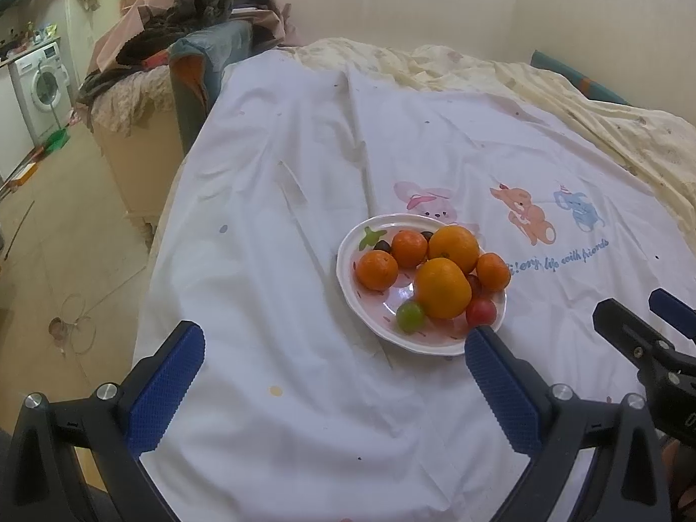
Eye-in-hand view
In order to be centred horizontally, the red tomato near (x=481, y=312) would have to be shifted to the left.
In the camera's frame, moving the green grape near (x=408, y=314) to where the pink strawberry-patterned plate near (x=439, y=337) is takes 3.5 cm to the right, 2.7 cm down and 0.4 cm forward.
